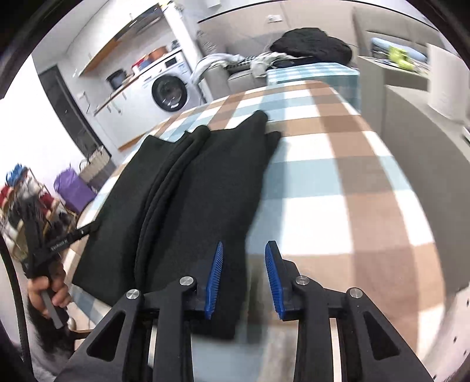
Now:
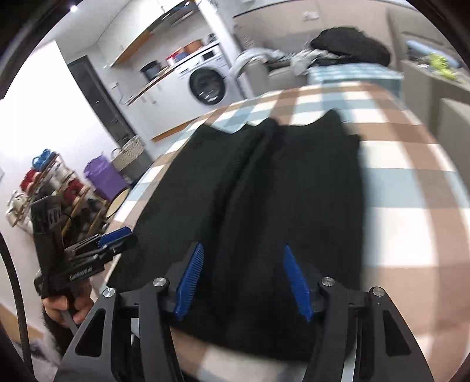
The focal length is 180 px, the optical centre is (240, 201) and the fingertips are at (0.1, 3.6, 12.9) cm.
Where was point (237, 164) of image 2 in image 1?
[165, 173]
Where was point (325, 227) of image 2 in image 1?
[224, 224]
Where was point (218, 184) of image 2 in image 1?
[148, 189]
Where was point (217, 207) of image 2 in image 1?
[142, 210]
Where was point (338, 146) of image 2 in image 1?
[249, 146]
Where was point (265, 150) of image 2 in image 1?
[187, 155]
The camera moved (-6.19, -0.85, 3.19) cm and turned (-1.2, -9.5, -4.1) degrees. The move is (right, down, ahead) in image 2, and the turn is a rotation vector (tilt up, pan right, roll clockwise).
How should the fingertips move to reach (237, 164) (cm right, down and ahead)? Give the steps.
Same point in image 1: (165, 173)
Lens distortion: too large to triangulate
Estimated depth ≈ 24.4 cm
Right of the camera = (x − centre x) × depth / focal length = (237 − 240) × 24.4 / 180 = -0.4 cm
Down from the camera = (y − centre y) × depth / focal length = (164 − 201) × 24.4 / 180 = -5.0 cm
From the fingertips = (right, down, depth) − fingertips = (-0.4, -5.0, 24.4) − (0.1, 3.6, 12.9) = (-0.5, -8.6, 11.5) cm
Between the fingers? no
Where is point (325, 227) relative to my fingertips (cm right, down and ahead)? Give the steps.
Same point in image 1: (224, 224)
Lens distortion: too large to triangulate
Estimated depth ≈ 15.1 cm
Right of the camera ≈ 7.8 cm
Down from the camera ≈ 2.3 cm
From the fingertips = (right, down, depth) − fingertips = (7.8, 2.3, 15.1) − (0.1, 3.6, 12.9) = (7.7, -1.3, 2.2) cm
Between the fingers? no
